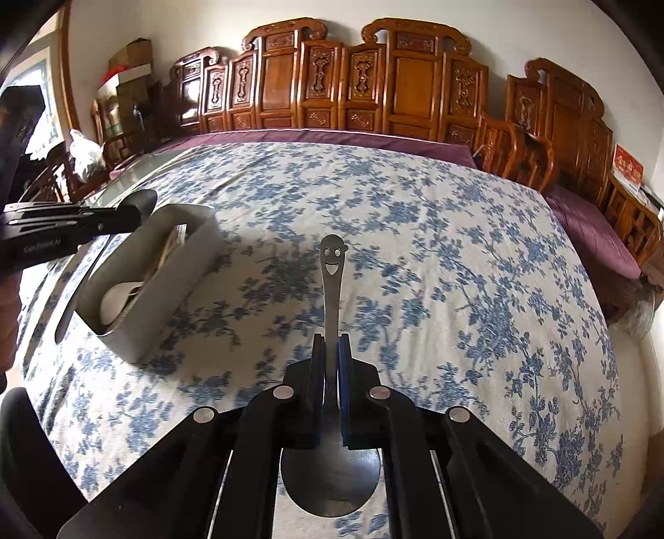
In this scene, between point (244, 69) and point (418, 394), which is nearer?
point (418, 394)

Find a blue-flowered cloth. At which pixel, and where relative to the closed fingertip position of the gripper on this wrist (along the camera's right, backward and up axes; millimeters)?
[436, 257], offset (129, -167, 64)

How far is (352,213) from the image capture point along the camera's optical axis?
1.190 ft

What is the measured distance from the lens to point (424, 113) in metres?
0.941

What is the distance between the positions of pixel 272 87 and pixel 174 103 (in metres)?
0.881

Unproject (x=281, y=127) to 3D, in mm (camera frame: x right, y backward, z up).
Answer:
(-265, -1200, 835)

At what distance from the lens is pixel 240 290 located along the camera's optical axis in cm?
26.7

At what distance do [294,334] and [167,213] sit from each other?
268 mm

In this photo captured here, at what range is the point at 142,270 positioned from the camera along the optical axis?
0.293 metres

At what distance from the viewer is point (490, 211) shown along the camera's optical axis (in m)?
0.378

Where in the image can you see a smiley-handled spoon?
(332,265)

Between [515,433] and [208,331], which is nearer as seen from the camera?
[515,433]

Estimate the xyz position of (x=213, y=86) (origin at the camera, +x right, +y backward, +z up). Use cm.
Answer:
(-74.5, -114.9, 123.5)

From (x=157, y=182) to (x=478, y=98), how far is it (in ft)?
4.280

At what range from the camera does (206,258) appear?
11.13 inches

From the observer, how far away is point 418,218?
35.5 centimetres

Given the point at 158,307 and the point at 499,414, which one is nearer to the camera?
the point at 499,414

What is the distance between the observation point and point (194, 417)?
0.207 feet

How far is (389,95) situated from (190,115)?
1.339 meters
